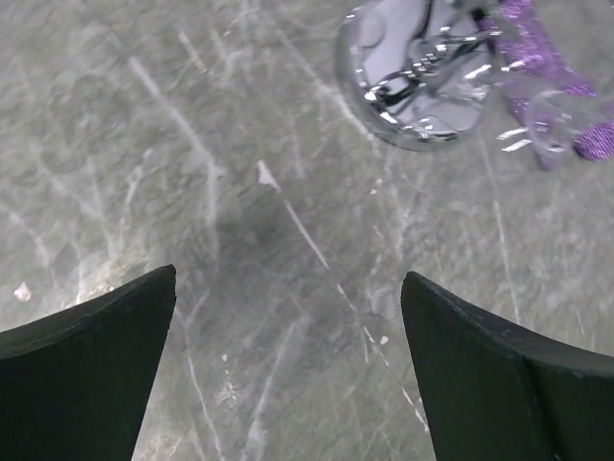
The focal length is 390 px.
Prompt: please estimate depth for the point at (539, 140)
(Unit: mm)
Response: Looks like 386 millimeters.

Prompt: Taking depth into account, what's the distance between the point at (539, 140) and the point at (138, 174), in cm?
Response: Approximately 37.2 centimeters.

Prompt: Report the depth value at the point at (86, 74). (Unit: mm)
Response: The point at (86, 74) sits about 260 millimeters away.

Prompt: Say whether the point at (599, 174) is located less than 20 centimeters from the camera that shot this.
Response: no

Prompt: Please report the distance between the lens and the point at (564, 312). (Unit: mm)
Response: It's 380 millimeters away.

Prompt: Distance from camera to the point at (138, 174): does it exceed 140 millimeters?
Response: yes

